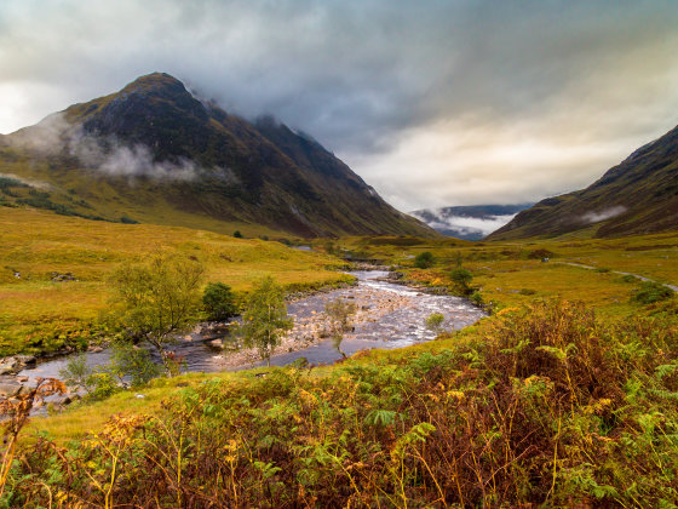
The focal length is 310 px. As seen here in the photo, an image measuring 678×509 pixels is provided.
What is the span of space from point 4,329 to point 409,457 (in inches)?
1948

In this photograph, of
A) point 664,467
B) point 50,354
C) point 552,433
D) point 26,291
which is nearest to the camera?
point 664,467

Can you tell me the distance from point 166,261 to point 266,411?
1425 inches

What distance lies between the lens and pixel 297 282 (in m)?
79.7

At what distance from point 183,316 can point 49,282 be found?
41.5 meters

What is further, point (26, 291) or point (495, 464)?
point (26, 291)

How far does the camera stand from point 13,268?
59776mm

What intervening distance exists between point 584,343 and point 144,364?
95.0ft

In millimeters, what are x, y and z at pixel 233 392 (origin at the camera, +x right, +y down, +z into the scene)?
(-3215, 4203, 9463)

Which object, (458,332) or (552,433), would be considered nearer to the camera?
(552,433)

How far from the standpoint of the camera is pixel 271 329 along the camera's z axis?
105ft

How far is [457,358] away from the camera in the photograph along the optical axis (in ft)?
31.5

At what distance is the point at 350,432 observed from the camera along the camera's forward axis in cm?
549

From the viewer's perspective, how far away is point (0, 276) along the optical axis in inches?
2142

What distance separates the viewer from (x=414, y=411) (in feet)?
18.9

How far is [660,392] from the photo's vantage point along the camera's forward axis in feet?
17.5

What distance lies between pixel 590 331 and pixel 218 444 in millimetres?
9740

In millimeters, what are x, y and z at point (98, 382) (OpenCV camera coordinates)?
(-15766, 8437, 20506)

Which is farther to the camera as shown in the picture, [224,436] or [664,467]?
[224,436]

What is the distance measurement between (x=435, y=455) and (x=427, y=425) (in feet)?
1.98

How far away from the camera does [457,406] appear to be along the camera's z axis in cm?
540

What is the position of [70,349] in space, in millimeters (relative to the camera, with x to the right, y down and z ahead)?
(-30119, 10769, 35139)

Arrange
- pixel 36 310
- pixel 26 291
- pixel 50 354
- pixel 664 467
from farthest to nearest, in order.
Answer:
pixel 26 291
pixel 36 310
pixel 50 354
pixel 664 467
